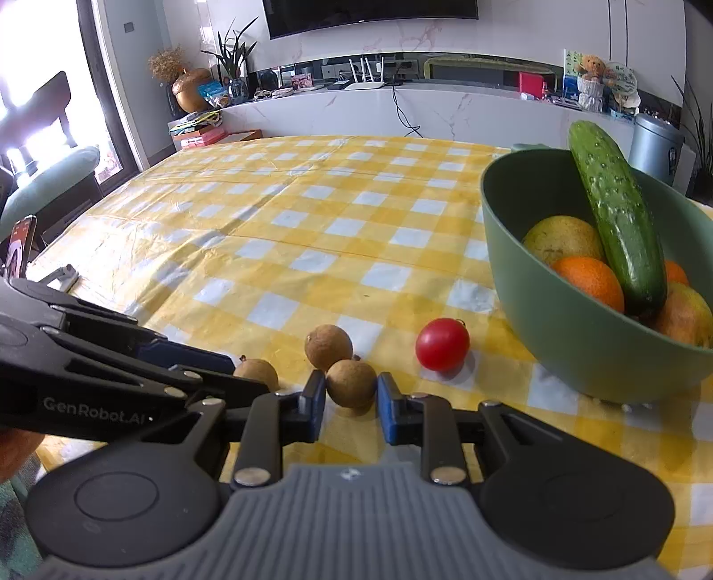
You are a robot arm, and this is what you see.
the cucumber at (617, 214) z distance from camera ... 5.1 in.
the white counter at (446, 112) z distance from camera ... 54.1 in.
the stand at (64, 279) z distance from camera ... 11.9 in.
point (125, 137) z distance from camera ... 79.3 in.
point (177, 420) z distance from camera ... 3.1 in.
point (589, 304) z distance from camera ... 3.8 in.
